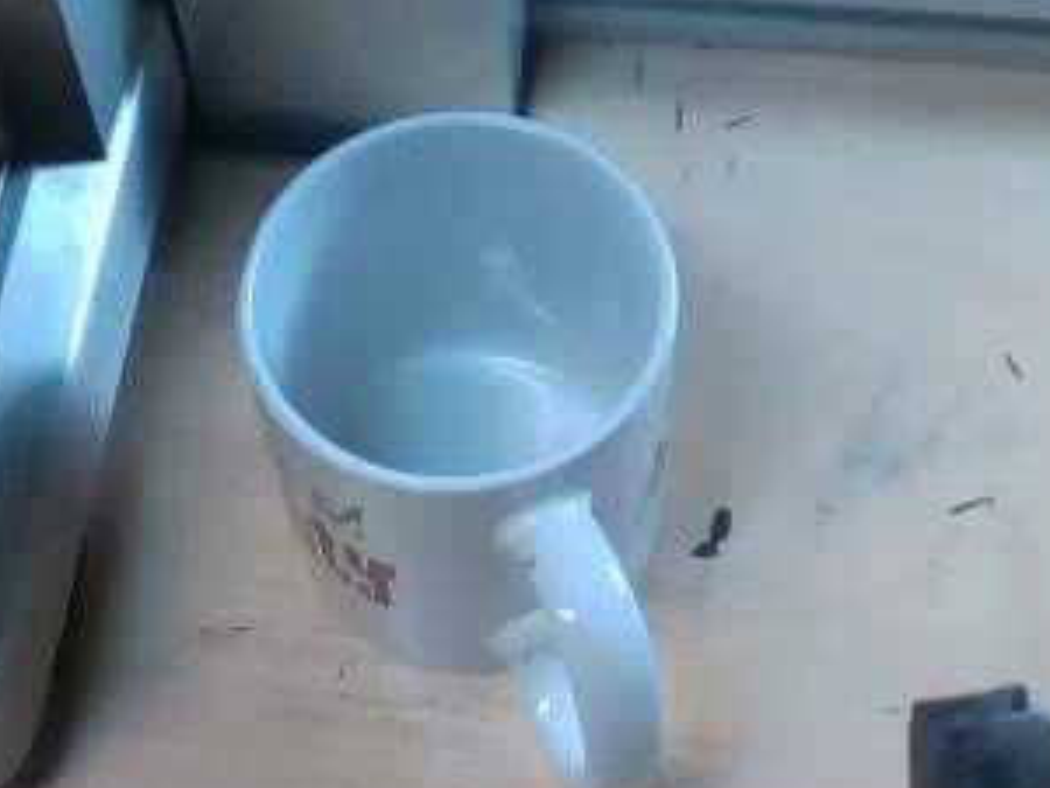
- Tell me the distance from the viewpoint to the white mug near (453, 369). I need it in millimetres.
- 468 mm
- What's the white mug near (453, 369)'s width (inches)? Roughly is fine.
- 3 in
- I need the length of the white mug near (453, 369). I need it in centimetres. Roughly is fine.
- 12 cm
